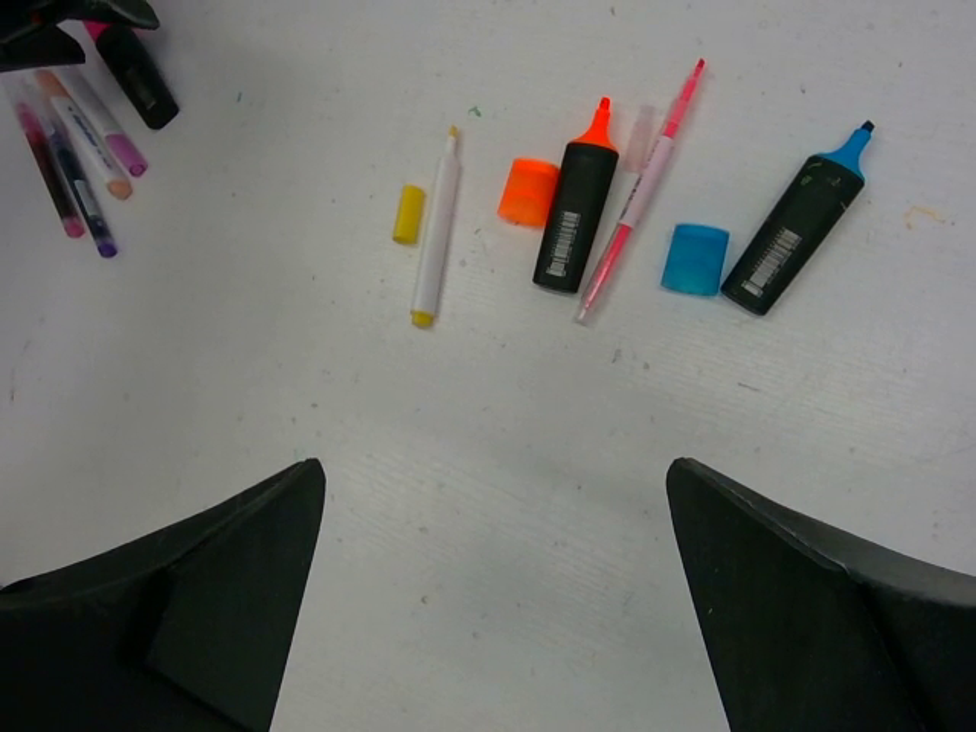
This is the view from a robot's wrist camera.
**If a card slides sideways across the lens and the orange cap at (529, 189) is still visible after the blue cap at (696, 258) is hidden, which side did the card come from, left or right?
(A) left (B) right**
B

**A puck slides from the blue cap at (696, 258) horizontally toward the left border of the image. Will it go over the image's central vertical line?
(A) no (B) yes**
B

